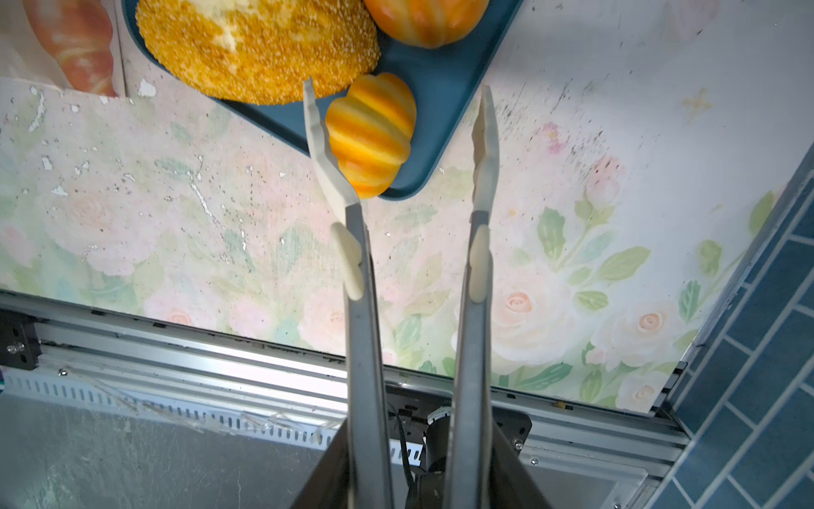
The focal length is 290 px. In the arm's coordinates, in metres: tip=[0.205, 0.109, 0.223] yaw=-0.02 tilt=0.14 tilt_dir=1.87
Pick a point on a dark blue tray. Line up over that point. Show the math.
Dark blue tray: at (442, 75)
Going straight down, the gripper lands at: (419, 245)
Gap right in the image ≈ 0.018 m
Gap up in the image ≈ 0.142 m
Image right, in the arm's axes = (cos(yaw), sin(yaw)) = (cos(-0.02), sin(-0.02)) = (1.000, -0.020)
Image up, in the arm's axes = (-sin(yaw), cos(yaw)) = (0.020, 1.000)
Move = gap right * image right + gap up * image up = 0.018 * (1.000, -0.020) + 0.142 * (0.020, 1.000) = (0.021, 0.142) m
Target = tip + move = (0.205, 0.109) + (0.021, 0.142) = (0.226, 0.251) m
Distance to move = sqrt(0.021^2 + 0.142^2) = 0.144 m
Lined up before the move (within 0.02 m)? 0.144 >= 0.02, so no
